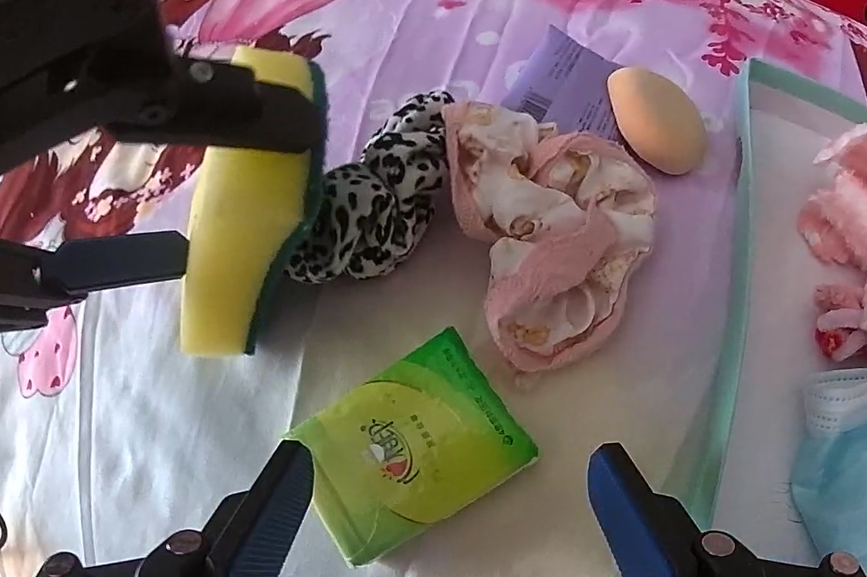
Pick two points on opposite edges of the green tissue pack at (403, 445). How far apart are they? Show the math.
True span: about 4.5 cm
Edges: (363, 384), (449, 515)
Span in pixels = sqrt((449 - 363)^2 + (515 - 384)^2) = 157 px
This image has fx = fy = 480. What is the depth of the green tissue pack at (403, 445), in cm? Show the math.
Distance = focal length * true span / span in pixels = 480 * 4.5 / 157 = 13.8 cm
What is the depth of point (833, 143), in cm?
12.9
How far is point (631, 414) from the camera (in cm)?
14.5
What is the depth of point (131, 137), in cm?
7.5
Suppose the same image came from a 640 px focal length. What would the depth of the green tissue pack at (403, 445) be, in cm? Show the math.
Distance = focal length * true span / span in pixels = 640 * 4.5 / 157 = 18.3 cm
